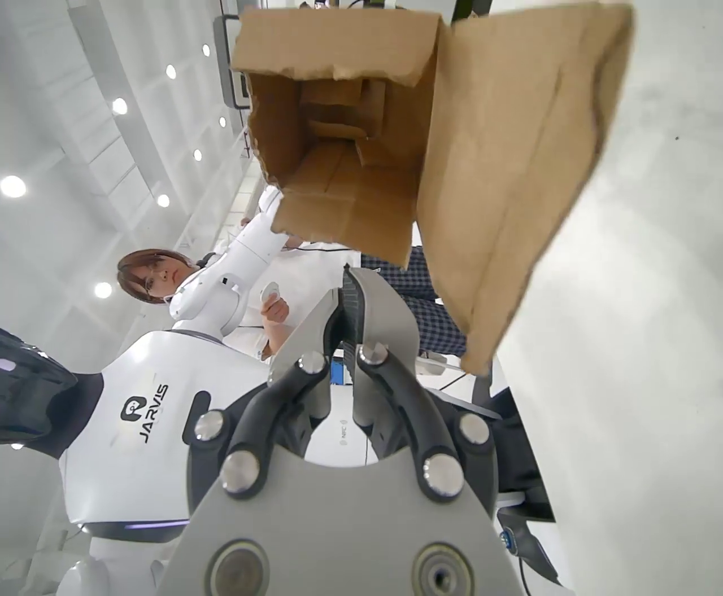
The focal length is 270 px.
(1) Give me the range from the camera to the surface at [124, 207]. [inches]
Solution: 142.8
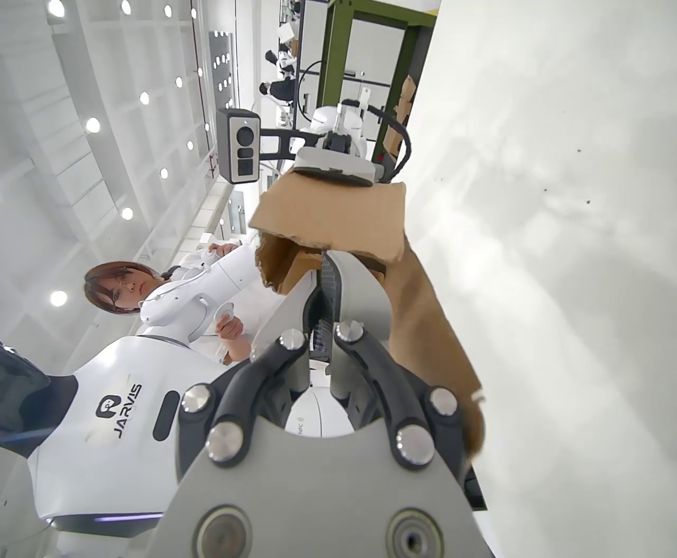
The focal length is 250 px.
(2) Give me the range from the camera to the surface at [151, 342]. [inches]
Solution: 17.0
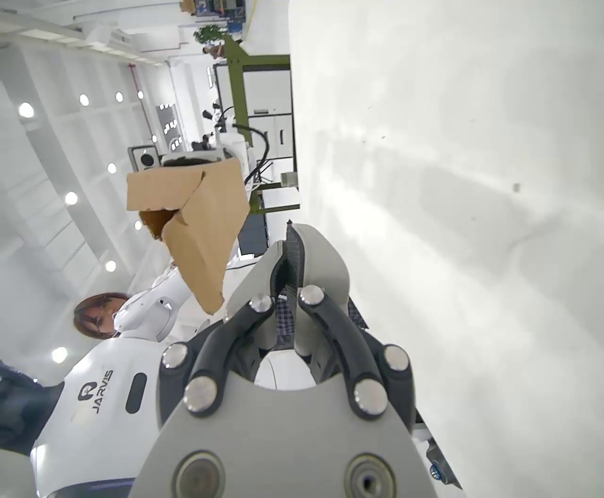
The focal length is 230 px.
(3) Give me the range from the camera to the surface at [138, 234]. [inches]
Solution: 201.7
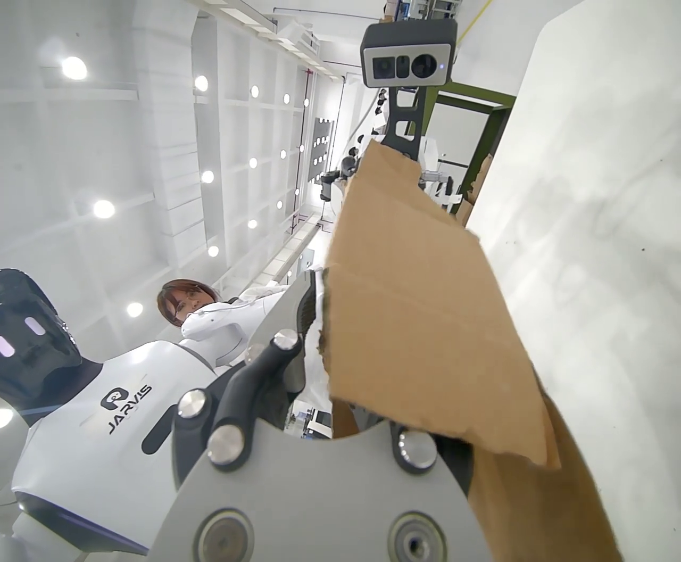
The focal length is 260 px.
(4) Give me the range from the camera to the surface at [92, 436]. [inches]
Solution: 11.3
